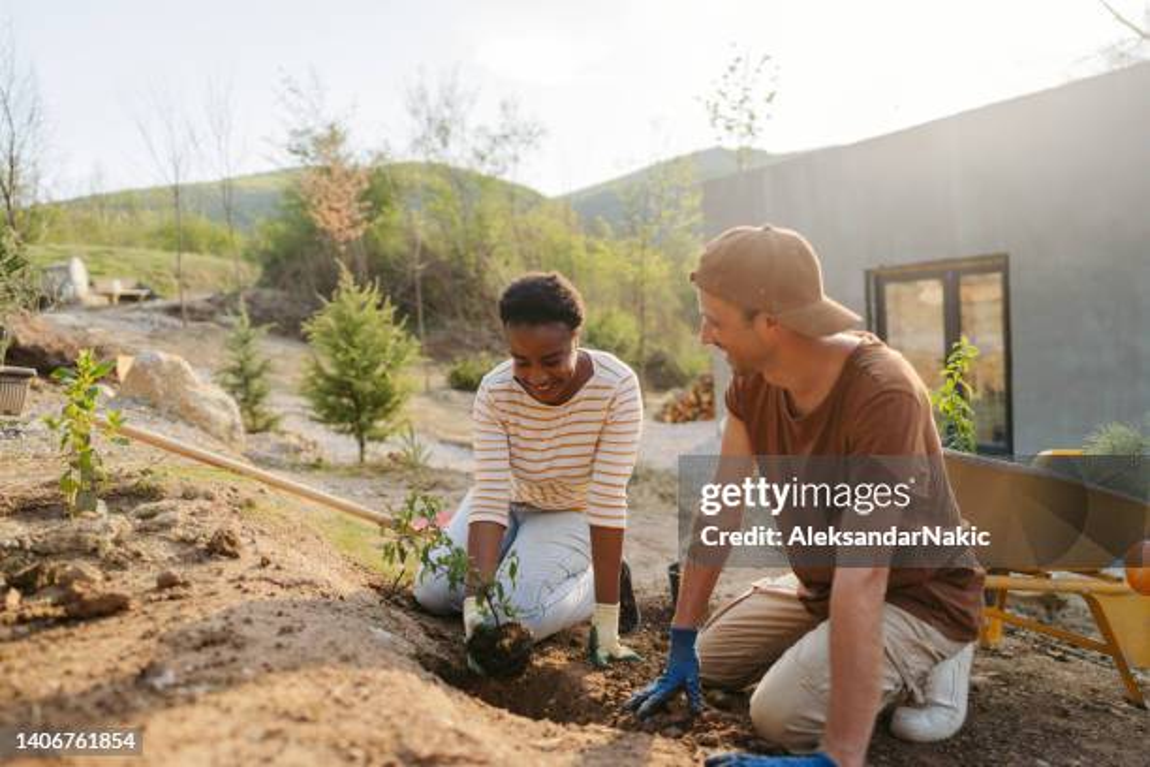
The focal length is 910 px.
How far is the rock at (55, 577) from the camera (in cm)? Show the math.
Edges: (7, 583), (101, 572)
Actual size: about 24.5 cm
Apparent size = sqrt((101 - 7)^2 + (583 - 572)^2) = 95 px
Distance from the camera = focal length * actual size / apparent size = 910 * 24.5 / 95 = 234.7 cm
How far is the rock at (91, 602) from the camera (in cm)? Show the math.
Edges: (59, 603), (131, 603)
Actual size: about 17.5 cm
Apparent size = 131 - 59 = 72 px
Distance from the camera = focal length * actual size / apparent size = 910 * 17.5 / 72 = 221.2 cm
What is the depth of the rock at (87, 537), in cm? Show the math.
Edges: (31, 535), (129, 535)
Actual size: about 29.1 cm
Apparent size = 129 - 31 = 98 px
Distance from the camera = focal length * actual size / apparent size = 910 * 29.1 / 98 = 270.2 cm
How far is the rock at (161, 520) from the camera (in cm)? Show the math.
Edges: (139, 526), (182, 517)
Actual size: about 14.7 cm
Apparent size = sqrt((182 - 139)^2 + (526 - 517)^2) = 44 px
Distance from the camera = focal length * actual size / apparent size = 910 * 14.7 / 44 = 304.0 cm
